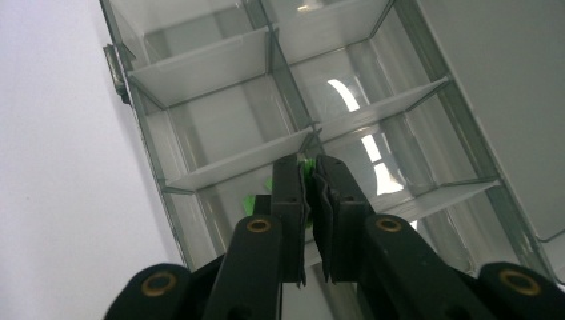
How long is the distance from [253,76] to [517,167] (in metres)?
0.15

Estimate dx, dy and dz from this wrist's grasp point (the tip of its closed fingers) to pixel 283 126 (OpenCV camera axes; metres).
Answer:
(-0.008, -0.025, 0.047)

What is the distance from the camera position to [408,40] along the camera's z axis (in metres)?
0.17

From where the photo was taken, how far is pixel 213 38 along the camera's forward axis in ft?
0.55

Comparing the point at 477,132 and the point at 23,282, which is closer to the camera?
the point at 477,132

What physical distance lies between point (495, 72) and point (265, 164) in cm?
13.8

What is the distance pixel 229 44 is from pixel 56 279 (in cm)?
14.2

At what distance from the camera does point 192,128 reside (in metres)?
0.16

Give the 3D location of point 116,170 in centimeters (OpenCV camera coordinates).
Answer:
(-8.7, 0.5, 15.2)

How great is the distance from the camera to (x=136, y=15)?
0.17 meters

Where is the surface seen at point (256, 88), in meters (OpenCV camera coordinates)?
(-0.014, -0.040, 0.162)

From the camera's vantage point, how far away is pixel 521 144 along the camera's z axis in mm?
156

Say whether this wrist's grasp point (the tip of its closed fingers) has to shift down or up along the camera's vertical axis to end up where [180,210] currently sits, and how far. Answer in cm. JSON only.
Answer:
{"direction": "down", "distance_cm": 1.9}

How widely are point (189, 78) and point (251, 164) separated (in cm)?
5.0

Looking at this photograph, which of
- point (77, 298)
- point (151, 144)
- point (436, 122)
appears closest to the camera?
point (151, 144)

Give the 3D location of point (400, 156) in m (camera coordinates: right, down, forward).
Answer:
(0.066, -0.002, 0.161)

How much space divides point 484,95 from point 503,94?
0.038 ft

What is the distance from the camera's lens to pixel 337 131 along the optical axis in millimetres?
141

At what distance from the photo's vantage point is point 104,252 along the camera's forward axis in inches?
5.72

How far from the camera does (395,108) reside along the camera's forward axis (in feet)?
0.47

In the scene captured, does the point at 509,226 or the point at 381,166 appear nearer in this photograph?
the point at 509,226

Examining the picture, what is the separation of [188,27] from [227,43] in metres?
0.06

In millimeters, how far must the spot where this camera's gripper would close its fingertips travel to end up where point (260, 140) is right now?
53

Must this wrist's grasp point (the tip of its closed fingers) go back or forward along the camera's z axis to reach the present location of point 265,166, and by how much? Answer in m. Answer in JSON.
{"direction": "forward", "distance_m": 0.043}

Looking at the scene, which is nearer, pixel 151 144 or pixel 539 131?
pixel 151 144

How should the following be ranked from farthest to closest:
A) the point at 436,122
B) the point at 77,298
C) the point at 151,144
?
1. the point at 436,122
2. the point at 77,298
3. the point at 151,144

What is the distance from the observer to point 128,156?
0.15 metres
